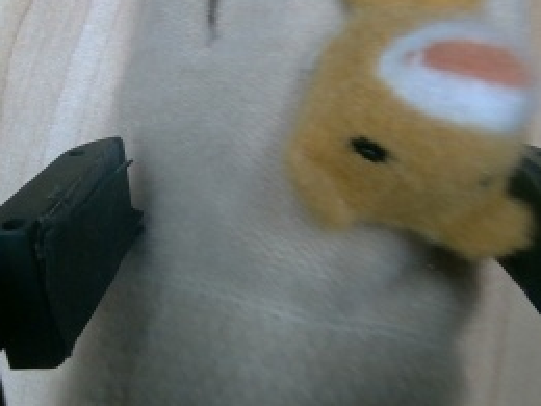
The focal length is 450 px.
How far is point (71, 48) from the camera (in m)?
0.125
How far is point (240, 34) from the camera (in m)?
0.096
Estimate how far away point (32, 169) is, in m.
0.118
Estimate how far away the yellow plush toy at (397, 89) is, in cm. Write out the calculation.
True span ≈ 3.2 cm
Endpoints: (312, 88), (534, 92)
Span in pixels = √((534 − 312)² + (92 − 88)²) = 222 px
Depth = focal length × true span ÷ span in pixels = 450 × 3.2 ÷ 222 = 6.5 cm
